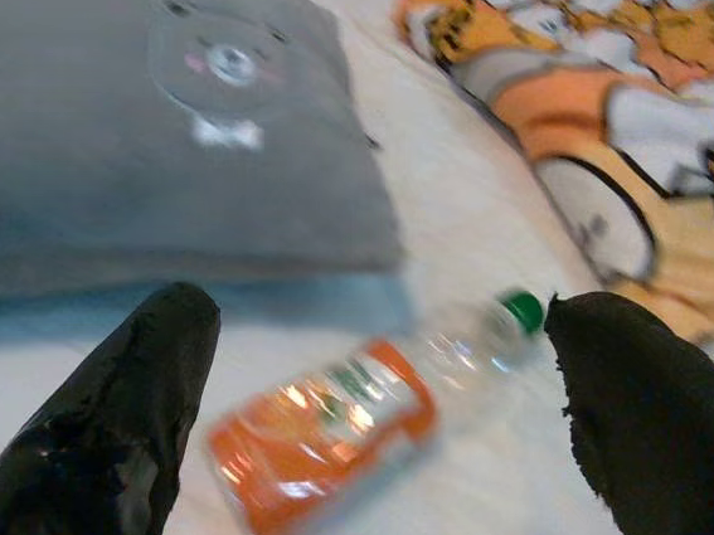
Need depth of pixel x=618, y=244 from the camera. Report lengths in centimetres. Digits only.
34.2

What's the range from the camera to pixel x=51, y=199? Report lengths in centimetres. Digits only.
22.4

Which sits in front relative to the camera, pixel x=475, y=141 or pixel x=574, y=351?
pixel x=574, y=351

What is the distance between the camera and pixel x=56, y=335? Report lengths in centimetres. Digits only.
29.8

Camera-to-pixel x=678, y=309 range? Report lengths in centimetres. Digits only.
30.3

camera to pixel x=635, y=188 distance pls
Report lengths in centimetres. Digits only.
34.5

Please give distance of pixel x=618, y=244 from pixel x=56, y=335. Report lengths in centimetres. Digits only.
35.4

